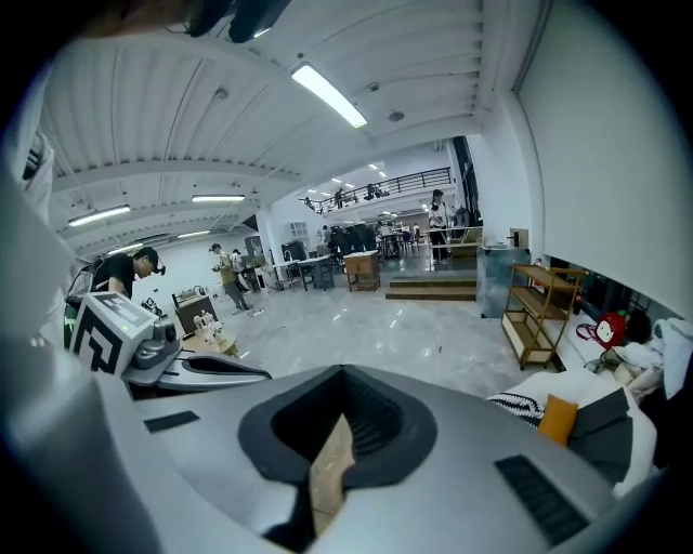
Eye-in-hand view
Q: Let me know the depth of the spot at pixel (318, 305).
A: 9.5 feet
Q: Is the spot at pixel (416, 352) further away from the camera than the spot at pixel (249, 312)? True or false?
A: false
Q: Can you see whether the spot at pixel (273, 317) or the spot at pixel (368, 277) is farther from the camera?
A: the spot at pixel (368, 277)
Q: If I'm looking through this camera, how far away is the spot at pixel (367, 315)?
A: 7.3 feet
Q: Kindly provide the distance between the spot at pixel (416, 352) and the spot at pixel (367, 315).
A: 3.1 feet
Q: How far does the camera sit from the spot at pixel (239, 169)?
A: 7.3 feet
Q: What's the as-the-crow-flies distance from the spot at pixel (368, 277) to the spot at pixel (249, 312)?
A: 8.6 feet
Q: How far apart, point to point, are the spot at pixel (273, 317) and the spot at pixel (318, 305)?
A: 2.7 feet
